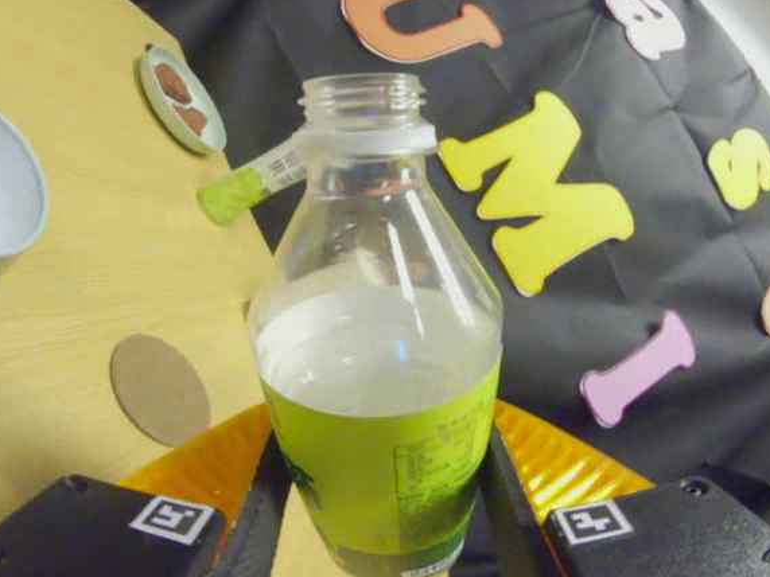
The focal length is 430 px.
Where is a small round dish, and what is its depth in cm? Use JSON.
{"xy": [178, 96], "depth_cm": 61.7}
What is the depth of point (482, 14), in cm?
79.3
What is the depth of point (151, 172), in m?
0.499
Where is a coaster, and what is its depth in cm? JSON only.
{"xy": [159, 392], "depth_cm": 28.2}
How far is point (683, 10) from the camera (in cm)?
81.8
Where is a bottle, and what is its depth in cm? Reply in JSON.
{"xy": [374, 314], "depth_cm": 9.4}
